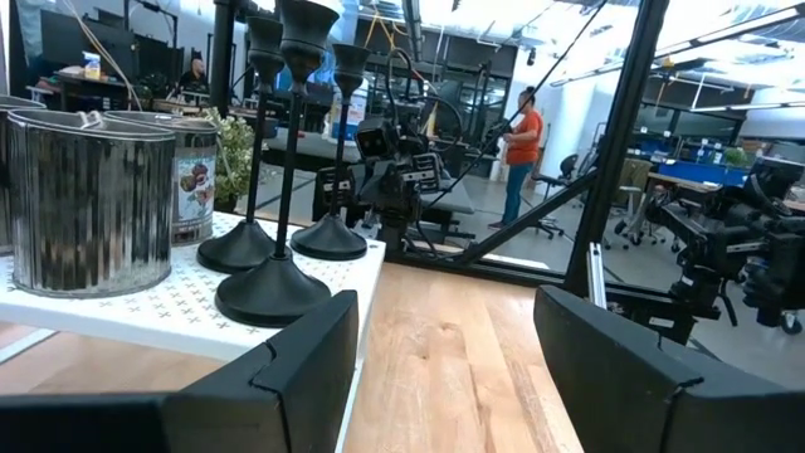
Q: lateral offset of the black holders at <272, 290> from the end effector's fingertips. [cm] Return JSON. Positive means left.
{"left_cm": 9}

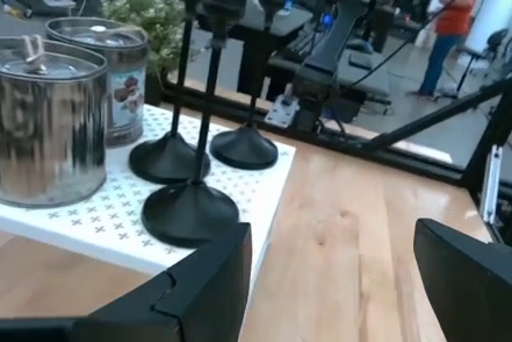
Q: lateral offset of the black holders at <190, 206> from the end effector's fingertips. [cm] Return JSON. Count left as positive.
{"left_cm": 8}

